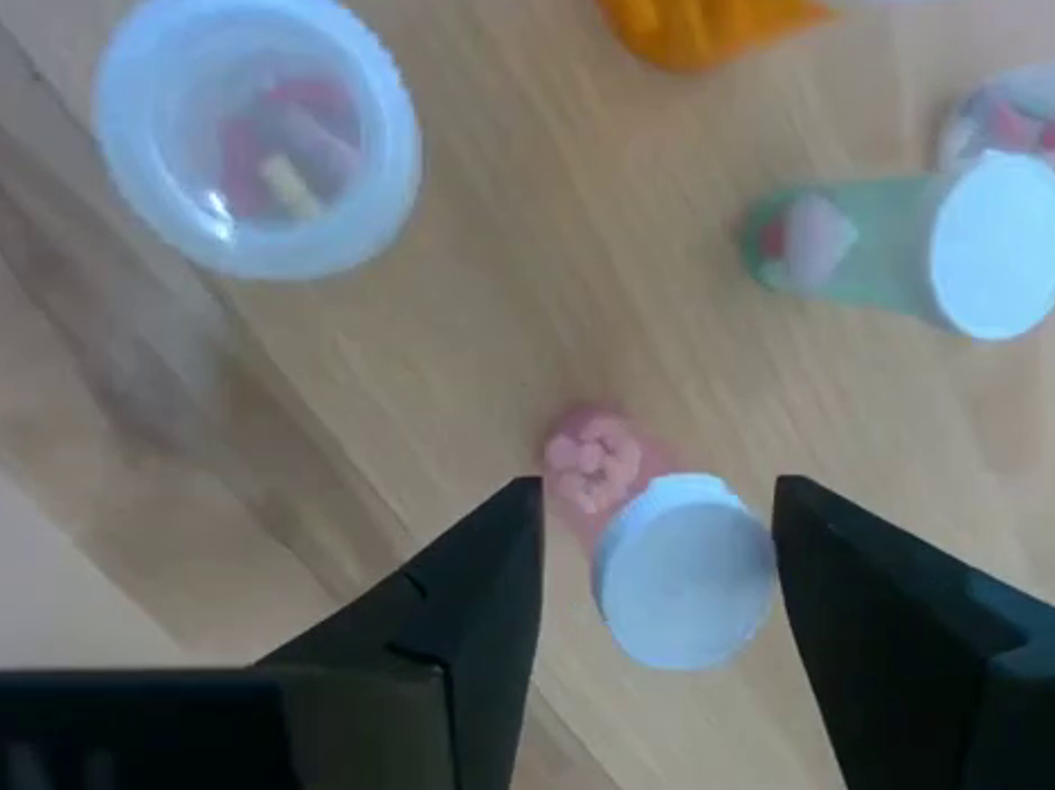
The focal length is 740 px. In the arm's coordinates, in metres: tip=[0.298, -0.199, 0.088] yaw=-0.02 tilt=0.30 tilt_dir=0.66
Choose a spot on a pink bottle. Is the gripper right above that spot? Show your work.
Pink bottle: at (673, 539)
Where the gripper would land: (680, 521)
Offset right in the image ~ -0.004 m
Offset up in the image ~ 0.001 m
Image right, in the arm's axes = (cos(yaw), sin(yaw)) = (cos(-0.02), sin(-0.02)) = (1.000, -0.020)
Image up, in the arm's axes = (-sin(yaw), cos(yaw)) = (0.020, 1.000)
Move = offset right * image right + offset up * image up = -0.004 * (1.000, -0.020) + 0.001 * (0.020, 1.000) = (-0.004, 0.001) m
New position = tip + move = (0.298, -0.199) + (-0.004, 0.001) = (0.294, -0.198) m
Distance to move = sqrt((-0.004)**2 + 0.001**2) = 0.004 m
Lined up (within 0.02 m)? 0.004 < 0.02, so yes
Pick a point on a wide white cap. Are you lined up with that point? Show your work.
Wide white cap: at (1004, 208)
Where the gripper would land: (680, 521)
Offset right in the image ~ 0.043 m
Offset up in the image ~ 0.045 m
Image right, in the arm's axes = (cos(yaw), sin(yaw)) = (cos(-0.02), sin(-0.02)) = (1.000, -0.020)
Image up, in the arm's axes = (-sin(yaw), cos(yaw)) = (0.020, 1.000)
Move = offset right * image right + offset up * image up = 0.043 * (1.000, -0.020) + 0.045 * (0.020, 1.000) = (0.044, 0.044) m
New position = tip + move = (0.298, -0.199) + (0.044, 0.044) = (0.342, -0.155) m
Distance to move = sqrt(0.044**2 + 0.044**2) = 0.062 m
Lined up (within 0.02 m)? 0.062 >= 0.02, so no
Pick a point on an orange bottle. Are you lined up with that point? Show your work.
Orange bottle: at (684, 28)
Where the gripper would land: (680, 521)
Offset right in the image ~ 0.013 m
Offset up in the image ~ 0.080 m
Image right, in the arm's axes = (cos(yaw), sin(yaw)) = (cos(-0.02), sin(-0.02)) = (1.000, -0.020)
Image up, in the arm's axes = (-sin(yaw), cos(yaw)) = (0.020, 1.000)
Move = offset right * image right + offset up * image up = 0.013 * (1.000, -0.020) + 0.080 * (0.020, 1.000) = (0.015, 0.080) m
New position = tip + move = (0.298, -0.199) + (0.015, 0.080) = (0.313, -0.119) m
Distance to move = sqrt(0.015**2 + 0.080**2) = 0.081 m
Lined up (within 0.02 m)? 0.081 >= 0.02, so no
